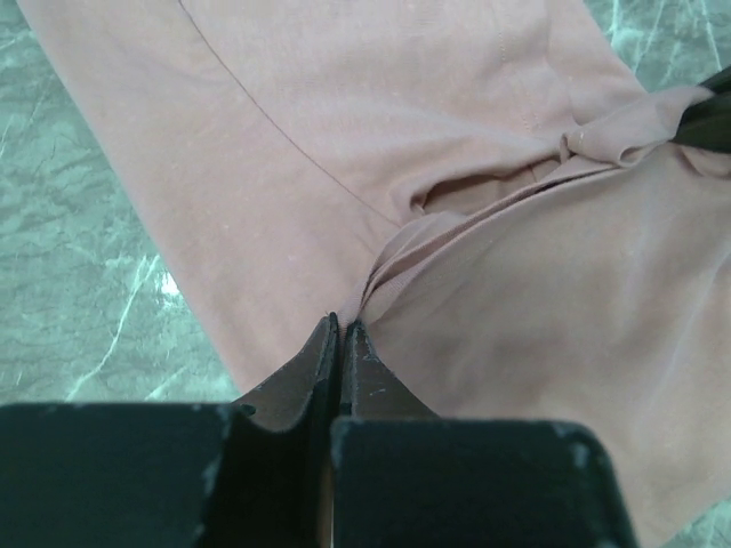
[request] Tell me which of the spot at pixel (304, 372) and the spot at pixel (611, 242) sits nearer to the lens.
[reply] Looking at the spot at pixel (304, 372) and the spot at pixel (611, 242), the camera sits closer to the spot at pixel (304, 372).
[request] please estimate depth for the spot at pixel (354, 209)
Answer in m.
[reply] From the lens, the spot at pixel (354, 209) is about 0.213 meters away.
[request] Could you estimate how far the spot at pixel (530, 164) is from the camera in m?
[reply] Seen from the camera, the spot at pixel (530, 164) lies at a depth of 0.207 meters.
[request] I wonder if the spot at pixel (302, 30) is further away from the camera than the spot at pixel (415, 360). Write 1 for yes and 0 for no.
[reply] 1
